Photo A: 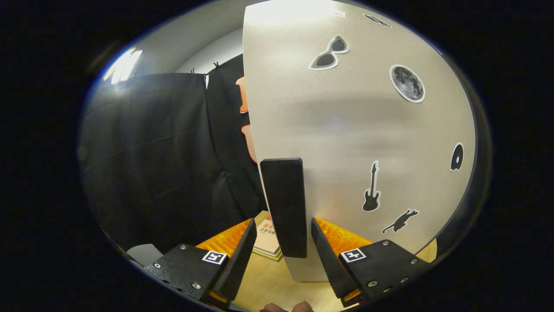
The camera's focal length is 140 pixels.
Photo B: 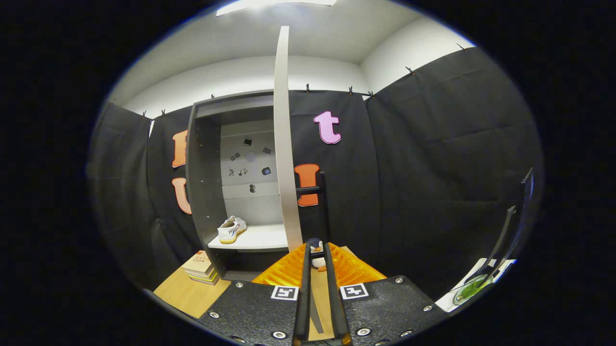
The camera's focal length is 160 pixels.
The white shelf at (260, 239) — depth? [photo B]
56.4cm

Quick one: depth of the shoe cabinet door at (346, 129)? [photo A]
11.1cm

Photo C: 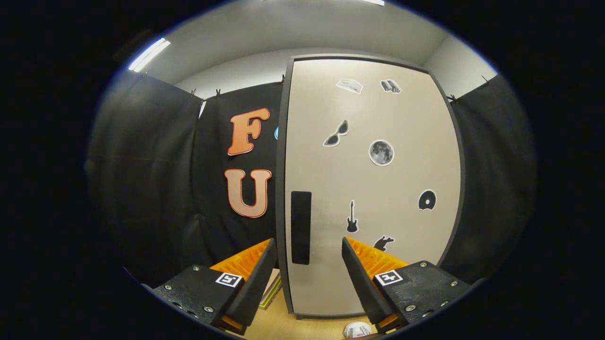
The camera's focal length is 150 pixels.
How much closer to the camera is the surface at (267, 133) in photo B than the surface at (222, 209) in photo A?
19.9cm

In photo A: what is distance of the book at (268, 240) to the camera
49.0cm

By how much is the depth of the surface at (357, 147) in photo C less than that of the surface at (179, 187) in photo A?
53.9cm

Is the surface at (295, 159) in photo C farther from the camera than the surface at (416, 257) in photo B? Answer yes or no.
no

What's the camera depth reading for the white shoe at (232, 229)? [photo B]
54.0cm

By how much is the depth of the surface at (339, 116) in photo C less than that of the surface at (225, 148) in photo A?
73.4cm

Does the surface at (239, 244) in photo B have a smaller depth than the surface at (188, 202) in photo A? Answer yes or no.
yes

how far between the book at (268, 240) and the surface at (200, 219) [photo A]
68.8cm

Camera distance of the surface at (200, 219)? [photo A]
86.6cm

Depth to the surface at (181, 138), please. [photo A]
80.4cm

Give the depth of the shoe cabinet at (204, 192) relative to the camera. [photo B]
54.1cm

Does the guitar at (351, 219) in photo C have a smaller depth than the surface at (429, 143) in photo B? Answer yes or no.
yes

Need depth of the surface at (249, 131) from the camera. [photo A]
85.5cm

